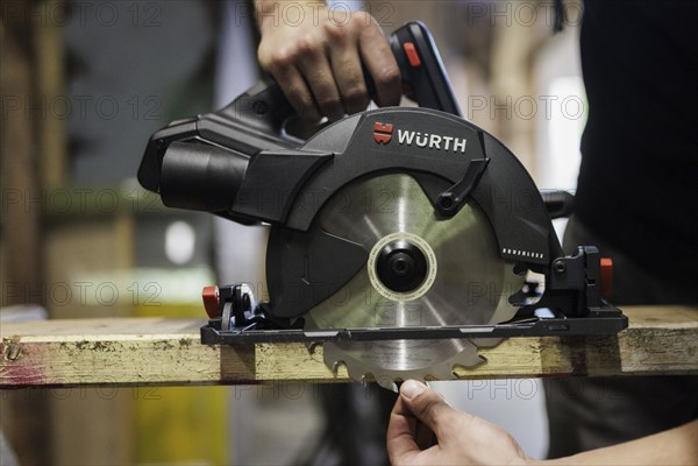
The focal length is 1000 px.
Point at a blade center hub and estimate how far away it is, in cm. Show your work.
Pixel: (401, 267)
Edges: (369, 275), (435, 258)
Apparent size = sqrt((435 - 369)^2 + (275 - 258)^2) = 68 px
Physical size ≈ 4.6 cm
Distance = focal length * physical size / apparent size = 1000 * 4.6 / 68 = 67.6 cm
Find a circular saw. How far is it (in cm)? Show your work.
Pixel: (383, 230)
Edges: (145, 153), (624, 317)
Apparent size = sqrt((624 - 145)^2 + (317 - 153)^2) = 506 px
Physical size ≈ 34.4 cm
Distance = focal length * physical size / apparent size = 1000 * 34.4 / 506 = 68.0 cm
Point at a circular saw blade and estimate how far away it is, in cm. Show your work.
Pixel: (431, 302)
Edges: (403, 174), (419, 376)
Apparent size = sqrt((419 - 403)^2 + (376 - 174)^2) = 203 px
Physical size ≈ 13.8 cm
Distance = focal length * physical size / apparent size = 1000 * 13.8 / 203 = 68.0 cm
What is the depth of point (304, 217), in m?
0.681
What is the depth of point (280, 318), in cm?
68.8
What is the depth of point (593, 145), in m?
0.927
